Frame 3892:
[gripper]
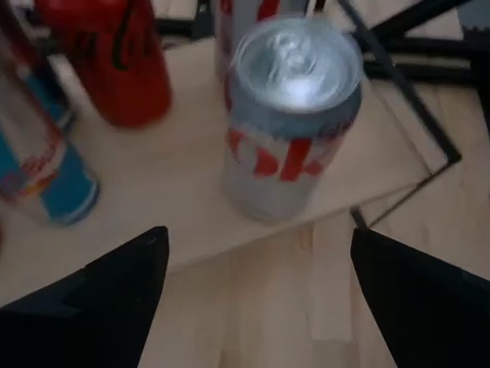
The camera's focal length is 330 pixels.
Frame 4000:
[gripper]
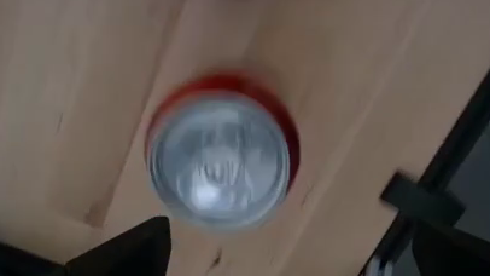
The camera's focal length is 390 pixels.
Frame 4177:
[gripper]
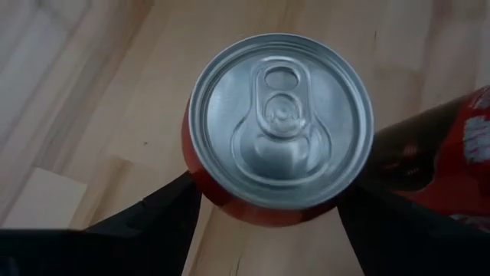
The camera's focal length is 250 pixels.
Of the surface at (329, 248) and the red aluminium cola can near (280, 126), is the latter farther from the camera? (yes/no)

no

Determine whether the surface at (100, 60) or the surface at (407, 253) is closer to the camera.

the surface at (407, 253)

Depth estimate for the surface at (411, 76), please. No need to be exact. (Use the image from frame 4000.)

0.26 m

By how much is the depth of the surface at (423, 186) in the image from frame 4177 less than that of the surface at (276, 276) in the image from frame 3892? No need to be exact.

0.25 m

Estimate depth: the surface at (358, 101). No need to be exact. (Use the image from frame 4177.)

0.08 m

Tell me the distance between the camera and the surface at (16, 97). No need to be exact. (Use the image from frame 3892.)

0.14 m

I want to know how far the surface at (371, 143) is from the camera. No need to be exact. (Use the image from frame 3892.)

0.27 m

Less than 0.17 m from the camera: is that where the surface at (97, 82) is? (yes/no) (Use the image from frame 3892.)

no

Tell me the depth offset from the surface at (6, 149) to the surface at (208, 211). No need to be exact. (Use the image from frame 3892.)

0.10 m

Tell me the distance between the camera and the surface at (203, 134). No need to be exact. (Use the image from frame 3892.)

0.27 m

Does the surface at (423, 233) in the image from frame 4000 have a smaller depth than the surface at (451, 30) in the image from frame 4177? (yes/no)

yes

